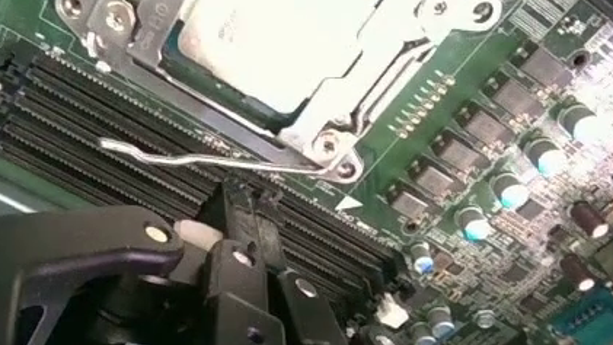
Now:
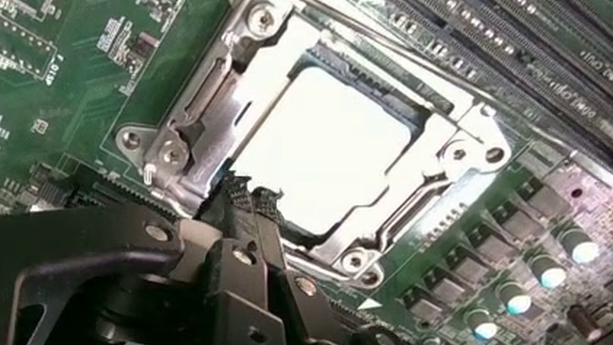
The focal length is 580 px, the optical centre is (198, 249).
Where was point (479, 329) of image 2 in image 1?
[470, 227]
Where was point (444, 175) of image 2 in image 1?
[426, 38]
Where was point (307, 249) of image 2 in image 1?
[275, 134]
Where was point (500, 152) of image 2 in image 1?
[489, 8]
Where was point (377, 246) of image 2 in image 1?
[353, 129]
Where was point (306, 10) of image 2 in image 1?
out of view
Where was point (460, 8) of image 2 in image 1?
out of view
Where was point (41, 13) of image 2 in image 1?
out of view
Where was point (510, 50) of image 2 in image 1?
out of view
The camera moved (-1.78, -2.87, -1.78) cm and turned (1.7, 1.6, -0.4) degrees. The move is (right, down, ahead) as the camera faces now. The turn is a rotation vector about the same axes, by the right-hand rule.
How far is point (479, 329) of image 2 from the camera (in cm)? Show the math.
Match in image 1: (470, 227)
Lens distortion: small
Without the rotation = (470, 227) rotated by (-1.7, -1.6, 0.4) degrees = (450, 246)
Parallax in y = 246 - 329 = -83 px
Pixels from centre = 246 - 249 = -3 px
Depth = (focal length · move down - pixels from centre · move ahead) / parallax = (580 · (-2.87) - (-3) · (-1.78)) / (-83) = (-1664.6 - 5.34) / (-83) = -1669.94 / (-83) = 20.1 cm
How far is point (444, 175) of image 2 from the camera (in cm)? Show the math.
Match in image 1: (426, 38)
Lens distortion: small
Without the rotation = (426, 38) rotated by (-1.7, -1.6, 0.4) degrees = (407, 61)
Parallax in y = 61 - 175 = -114 px
Pixels from centre = 61 - 249 = -188 px
Depth = (focal length · move down - pixels from centre · move ahead) / parallax = (580 · (-2.87) - (-188) · (-1.78)) / (-114) = (-1664.6 - 334.64) / (-114) = -1999.24 / (-114) = 17.5 cm
